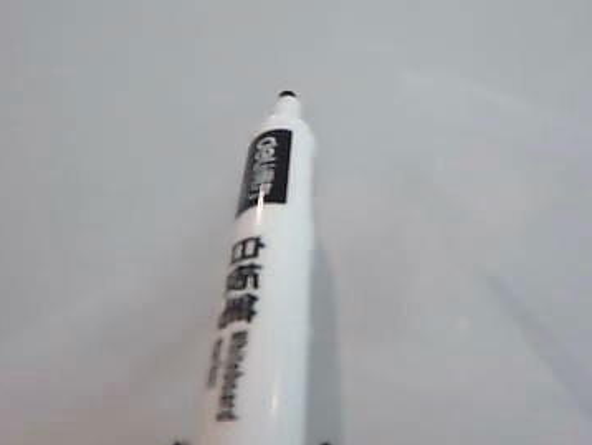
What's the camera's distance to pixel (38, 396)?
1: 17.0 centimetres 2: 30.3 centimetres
2
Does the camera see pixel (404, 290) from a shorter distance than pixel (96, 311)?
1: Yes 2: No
1
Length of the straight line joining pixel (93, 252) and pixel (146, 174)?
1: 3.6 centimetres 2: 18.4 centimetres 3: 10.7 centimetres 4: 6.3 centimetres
1
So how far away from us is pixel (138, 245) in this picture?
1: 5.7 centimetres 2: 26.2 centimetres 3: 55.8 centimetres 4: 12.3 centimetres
2
